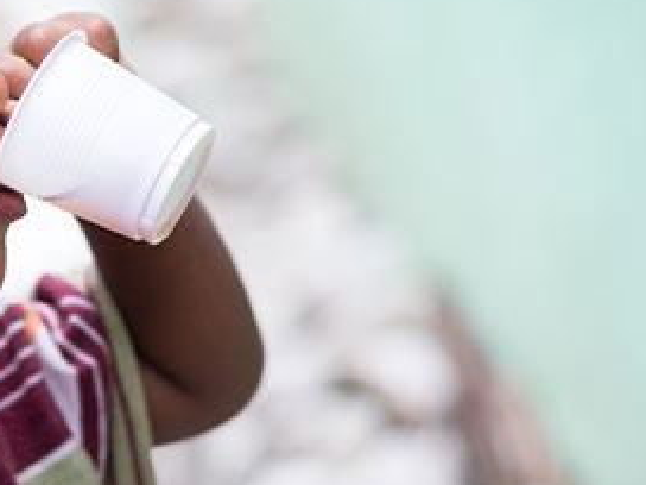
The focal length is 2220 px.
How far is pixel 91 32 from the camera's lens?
3.29 ft

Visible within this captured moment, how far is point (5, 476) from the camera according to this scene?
1.04m

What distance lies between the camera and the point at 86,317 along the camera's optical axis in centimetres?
112

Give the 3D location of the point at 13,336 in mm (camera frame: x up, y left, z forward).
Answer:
(-47, 154, 1092)

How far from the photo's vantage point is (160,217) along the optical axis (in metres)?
0.90

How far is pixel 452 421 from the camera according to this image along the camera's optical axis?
272 centimetres

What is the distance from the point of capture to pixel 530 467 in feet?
8.28

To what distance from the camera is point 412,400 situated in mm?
2717

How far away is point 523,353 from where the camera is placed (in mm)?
2676

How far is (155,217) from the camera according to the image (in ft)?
2.94
